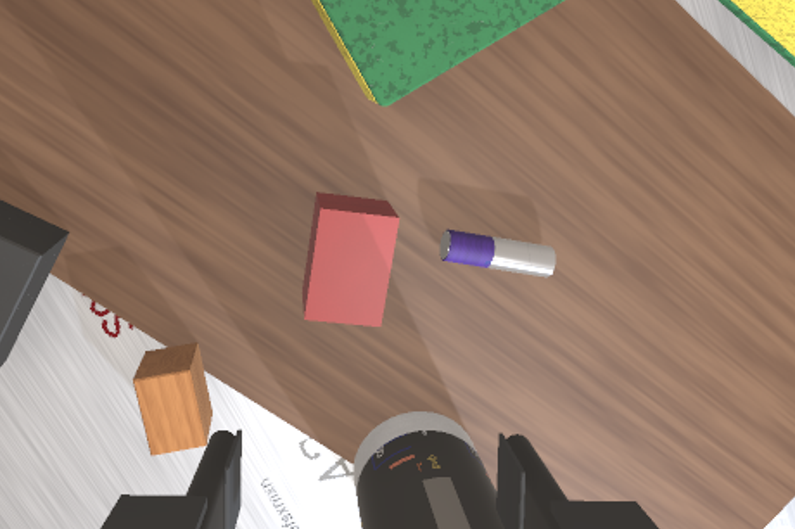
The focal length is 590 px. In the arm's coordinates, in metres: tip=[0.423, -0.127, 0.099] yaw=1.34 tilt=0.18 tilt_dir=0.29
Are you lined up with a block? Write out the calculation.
Block: pixel (349, 260)
Spot straight below the gripper: (334, 303)
Error right in the picture ≈ 0.006 m
Error up in the picture ≈ 0.018 m
Picture right, in the arm's axes = (cos(yaw), sin(yaw)) = (cos(1.34), sin(1.34)) = (0.229, 0.973)
Picture up, in the arm's axes = (-sin(yaw), cos(yaw)) = (-0.973, 0.229)
Move = error right × picture right + error up × picture up = 0.006 × (0.229, 0.973) + 0.018 × (-0.973, 0.229) = (-0.016, 0.010) m
Target = tip + move = (0.423, -0.127) + (-0.016, 0.010) = (0.407, -0.117) m
Distance to move = √((-0.016)² + 0.010²) = 0.019 m
Lined up (within 0.02 m)? 0.019 < 0.02, so yes
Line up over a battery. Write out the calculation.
Battery: pixel (496, 253)
Spot straight below the gripper: (334, 303)
Error right in the picture ≈ 0.073 m
Error up in the picture ≈ 0.015 m
Picture right, in the arm's axes = (cos(yaw), sin(yaw)) = (cos(1.34), sin(1.34)) = (0.229, 0.973)
Picture up, in the arm's axes = (-sin(yaw), cos(yaw)) = (-0.973, 0.229)
Move = error right × picture right + error up × picture up = 0.073 × (0.229, 0.973) + 0.015 × (-0.973, 0.229) = (0.002, 0.074) m
Target = tip + move = (0.423, -0.127) + (0.002, 0.074) = (0.425, -0.053) m
Distance to move = √(0.002² + 0.074²) = 0.074 m
Lined up before moving (within 0.02 m)? 0.074 ≥ 0.02, so no
